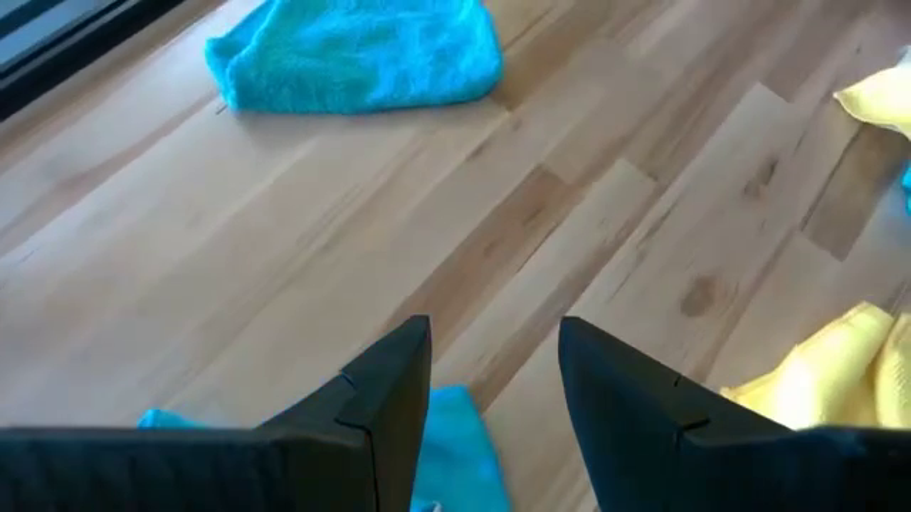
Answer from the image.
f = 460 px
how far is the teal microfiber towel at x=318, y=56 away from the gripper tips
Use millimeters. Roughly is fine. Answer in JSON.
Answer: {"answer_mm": 323}
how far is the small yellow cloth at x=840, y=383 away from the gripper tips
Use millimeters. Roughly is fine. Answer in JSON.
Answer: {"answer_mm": 284}
